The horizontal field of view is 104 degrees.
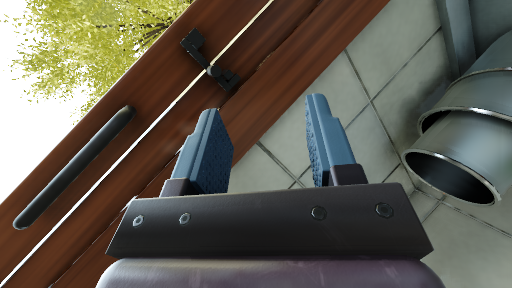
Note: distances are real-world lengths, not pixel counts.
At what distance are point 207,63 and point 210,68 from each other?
0.02 m

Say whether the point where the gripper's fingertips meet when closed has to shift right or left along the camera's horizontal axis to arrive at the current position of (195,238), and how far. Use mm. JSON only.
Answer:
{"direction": "left", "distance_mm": 25}

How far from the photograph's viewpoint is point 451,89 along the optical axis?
359 millimetres

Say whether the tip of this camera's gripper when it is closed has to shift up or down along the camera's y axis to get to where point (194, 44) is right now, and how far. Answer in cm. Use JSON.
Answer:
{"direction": "up", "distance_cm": 9.5}

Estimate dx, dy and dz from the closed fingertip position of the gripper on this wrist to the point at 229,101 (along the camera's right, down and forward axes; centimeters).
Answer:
(-4.1, -4.4, 13.5)

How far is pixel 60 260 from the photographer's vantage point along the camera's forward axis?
0.869ft

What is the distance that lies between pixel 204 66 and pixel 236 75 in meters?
0.04

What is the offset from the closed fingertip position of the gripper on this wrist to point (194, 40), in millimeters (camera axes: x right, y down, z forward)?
(-72, -99, 85)

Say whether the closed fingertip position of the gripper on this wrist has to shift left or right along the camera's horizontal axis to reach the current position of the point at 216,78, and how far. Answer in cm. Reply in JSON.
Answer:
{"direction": "left", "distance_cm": 5.2}

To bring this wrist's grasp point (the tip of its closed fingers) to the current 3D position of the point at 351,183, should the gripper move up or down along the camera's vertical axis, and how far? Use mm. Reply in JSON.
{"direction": "down", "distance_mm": 26}

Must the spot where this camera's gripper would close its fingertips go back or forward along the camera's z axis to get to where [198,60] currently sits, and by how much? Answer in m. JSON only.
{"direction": "forward", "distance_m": 0.093}

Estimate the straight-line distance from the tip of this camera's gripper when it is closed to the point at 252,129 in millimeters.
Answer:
161

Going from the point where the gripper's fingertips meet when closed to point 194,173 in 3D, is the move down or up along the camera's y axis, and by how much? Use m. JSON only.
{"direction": "down", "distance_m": 0.025}

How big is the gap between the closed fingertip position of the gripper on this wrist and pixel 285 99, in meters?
0.18

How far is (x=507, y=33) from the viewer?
34.6 cm

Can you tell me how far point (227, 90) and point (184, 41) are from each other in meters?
0.07

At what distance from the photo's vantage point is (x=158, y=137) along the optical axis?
0.848 ft

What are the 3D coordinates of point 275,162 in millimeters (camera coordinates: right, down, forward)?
(34, 32, 348)

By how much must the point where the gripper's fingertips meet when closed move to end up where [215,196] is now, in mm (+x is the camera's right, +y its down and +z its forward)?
(-20, 31, -60)

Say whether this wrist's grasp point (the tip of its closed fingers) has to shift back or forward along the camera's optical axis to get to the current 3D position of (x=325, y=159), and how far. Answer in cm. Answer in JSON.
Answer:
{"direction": "back", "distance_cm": 5.0}
